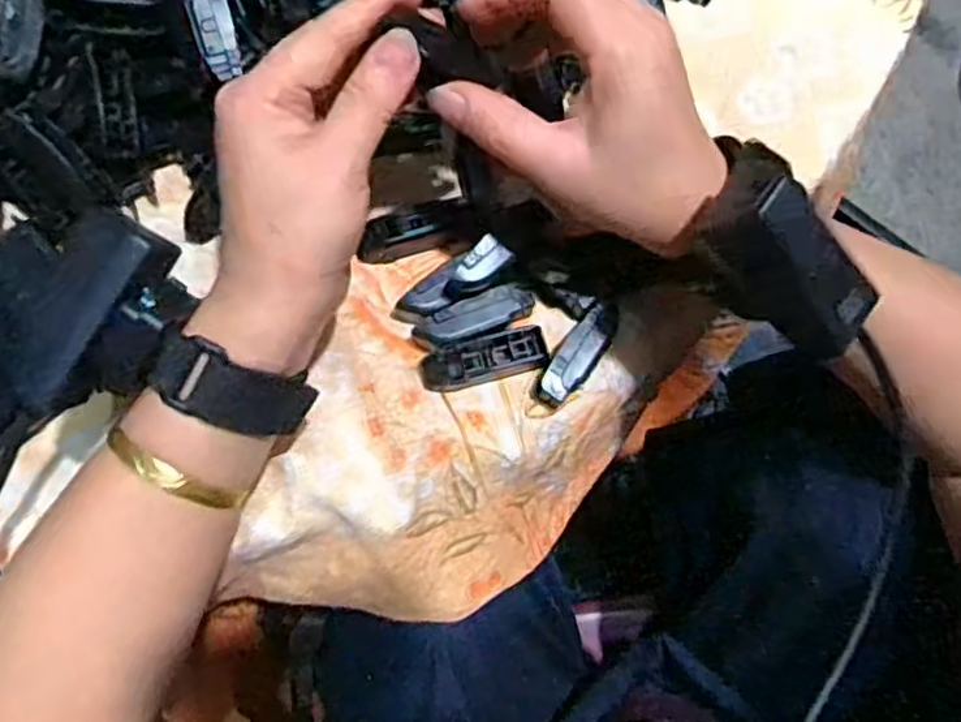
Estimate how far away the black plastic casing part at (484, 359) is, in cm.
35.4
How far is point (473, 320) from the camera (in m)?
0.348
